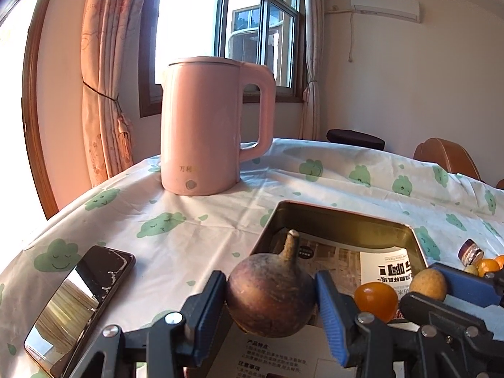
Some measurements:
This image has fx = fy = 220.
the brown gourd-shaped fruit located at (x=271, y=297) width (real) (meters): 0.04
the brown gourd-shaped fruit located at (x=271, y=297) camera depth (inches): 4
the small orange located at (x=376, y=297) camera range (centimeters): 15
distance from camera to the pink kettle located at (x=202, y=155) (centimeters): 31
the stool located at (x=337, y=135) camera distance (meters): 1.92
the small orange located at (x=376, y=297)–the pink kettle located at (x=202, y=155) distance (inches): 11
